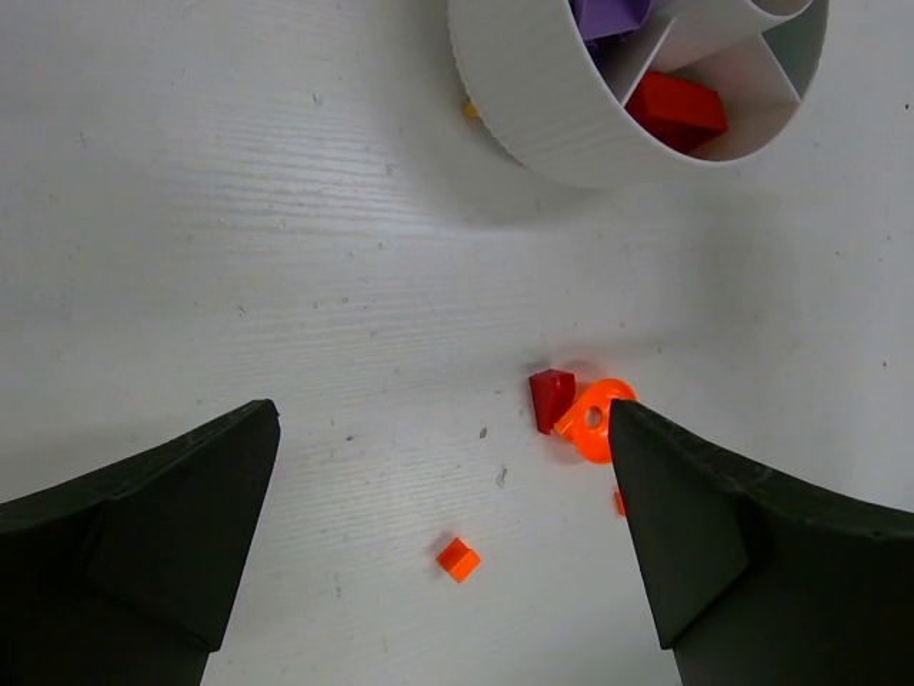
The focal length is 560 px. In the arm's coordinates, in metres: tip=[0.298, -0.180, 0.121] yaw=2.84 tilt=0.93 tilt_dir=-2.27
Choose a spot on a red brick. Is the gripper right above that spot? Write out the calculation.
Red brick: at (674, 110)
Spot straight below the gripper: (331, 375)
Offset right in the image ≈ 0.119 m
Offset up in the image ≈ 0.108 m
Image right, in the arm's axes = (cos(yaw), sin(yaw)) = (cos(2.84), sin(2.84)) = (-0.955, 0.297)
Image up, in the arm's axes = (-sin(yaw), cos(yaw)) = (-0.297, -0.955)
Move = offset right × image right + offset up × image up = 0.119 × (-0.955, 0.297) + 0.108 × (-0.297, -0.955) = (-0.146, -0.068) m
Goal = tip + move = (0.298, -0.180) + (-0.146, -0.068) = (0.152, -0.248) m
Length of the move = √((-0.146)² + (-0.068)²) = 0.161 m
Lined up (within 0.02 m)? 0.161 ≥ 0.02, so no
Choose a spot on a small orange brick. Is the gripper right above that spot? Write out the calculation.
Small orange brick: at (457, 559)
Spot straight below the gripper: (331, 375)
Offset right in the image ≈ 0.059 m
Offset up in the image ≈ -0.094 m
Image right, in the arm's axes = (cos(yaw), sin(yaw)) = (cos(2.84), sin(2.84)) = (-0.955, 0.297)
Image up, in the arm's axes = (-sin(yaw), cos(yaw)) = (-0.297, -0.955)
Move = offset right × image right + offset up × image up = 0.059 × (-0.955, 0.297) + (-0.094) × (-0.297, -0.955) = (-0.028, 0.107) m
Goal = tip + move = (0.298, -0.180) + (-0.028, 0.107) = (0.270, -0.073) m
Length of the move = √((-0.028)² + 0.107²) = 0.111 m
Lined up (within 0.02 m)? 0.111 ≥ 0.02, so no
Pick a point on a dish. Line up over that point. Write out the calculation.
Dish: at (563, 136)
Spot straight below the gripper: (331, 375)
Offset right in the image ≈ 0.076 m
Offset up in the image ≈ 0.096 m
Image right, in the arm's axes = (cos(yaw), sin(yaw)) = (cos(2.84), sin(2.84)) = (-0.955, 0.297)
Image up, in the arm's axes = (-sin(yaw), cos(yaw)) = (-0.297, -0.955)
Move = offset right × image right + offset up × image up = 0.076 × (-0.955, 0.297) + 0.096 × (-0.297, -0.955) = (-0.101, -0.069) m
Goal = tip + move = (0.298, -0.180) + (-0.101, -0.069) = (0.197, -0.249) m
Length of the move = √((-0.101)² + (-0.069)²) = 0.122 m
Lined up before moving (within 0.02 m)? 0.122 ≥ 0.02, so no
